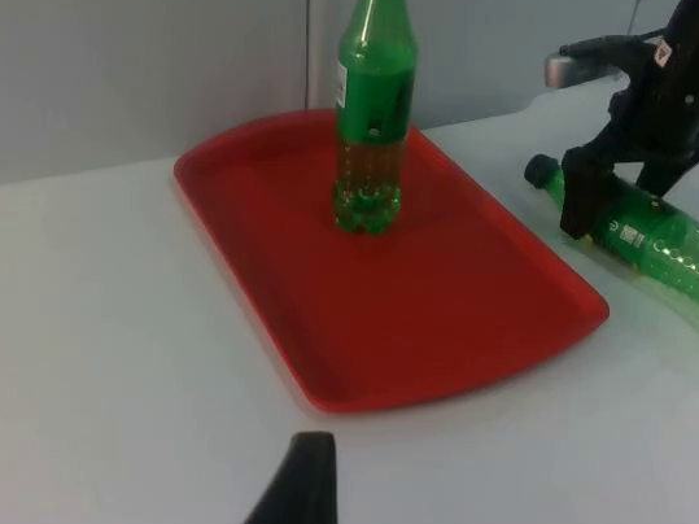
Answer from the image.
For this image, is the camera closer to pixel <161, 365> or not, when compared with pixel <25, 195>? (yes/no)
yes

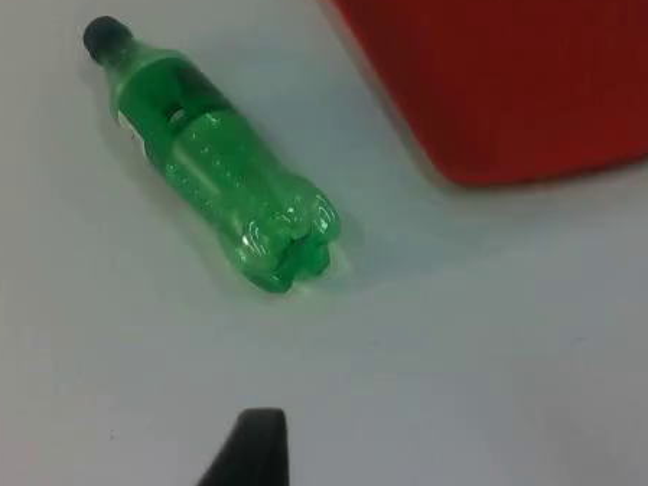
For this image, is the camera closer to pixel <90, 315> or not, when compared with pixel <386, 94>? (yes/no)
yes

